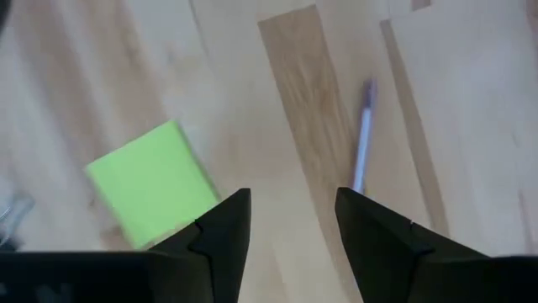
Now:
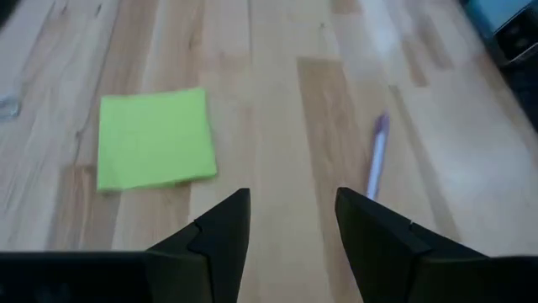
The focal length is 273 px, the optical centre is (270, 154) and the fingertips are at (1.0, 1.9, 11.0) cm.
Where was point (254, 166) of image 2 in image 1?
[249, 182]
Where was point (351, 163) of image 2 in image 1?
[338, 151]
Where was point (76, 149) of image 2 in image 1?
[97, 217]
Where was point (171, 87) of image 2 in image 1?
[142, 126]
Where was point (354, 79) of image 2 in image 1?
[334, 30]
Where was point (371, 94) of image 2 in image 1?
[356, 48]
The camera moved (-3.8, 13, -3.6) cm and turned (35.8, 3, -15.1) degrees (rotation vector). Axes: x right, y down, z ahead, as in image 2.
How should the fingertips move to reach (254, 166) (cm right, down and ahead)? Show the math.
Same point in image 1: (249, 182)
Lens distortion: small
Without the rotation = (249, 182) rotated by (-35.8, -3, 15.1) degrees = (188, 383)
Shift in y = 383 − 166 = 217 px
Pixels from centre = 383 − 154 = 229 px
Depth = (focal length × move down − pixels from centre × move ahead) / shift = (273 × 13 − 229 × (-3.6)) / 217 = (3549 − (-824.4)) / 217 = 4373.4 / 217 = 20.2 cm
Right of the camera = (x − centre x) × depth / focal length = (254 − 270) × 20.2 / 273 = -1.2 cm
Down from the camera = (y − centre y) × depth / focal length = (166 − 154) × 20.2 / 273 = 0.9 cm
Offset = (right, down, depth) − fingertips = (-1.2, 0.9, 20.2) − (1.0, 1.9, 11.0) = (-2.2, -1.0, 9.2) cm
Would closing now pinch that exact spot? no
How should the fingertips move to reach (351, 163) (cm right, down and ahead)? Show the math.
Same point in image 1: (338, 151)
Lens distortion: small
Without the rotation = (338, 151) rotated by (-35.8, -3, 15.1) degrees = (309, 365)
Shift in y = 365 − 163 = 202 px
Pixels from centre = 365 − 154 = 211 px
Depth = (focal length × move down − pixels from centre × move ahead) / shift = (273 × 13 − 211 × (-3.6)) / 202 = (3549 − (-759.6)) / 202 = 4308.6 / 202 = 21.3 cm
Right of the camera = (x − centre x) × depth / focal length = (351 − 270) × 21.3 / 273 = 6.3 cm
Down from the camera = (y − centre y) × depth / focal length = (163 − 154) × 21.3 / 273 = 0.7 cm
Offset = (right, down, depth) − fingertips = (6.3, 0.7, 21.3) − (1.0, 1.9, 11.0) = (5.3, -1.2, 10.3) cm
Would closing now pinch that exact spot? no
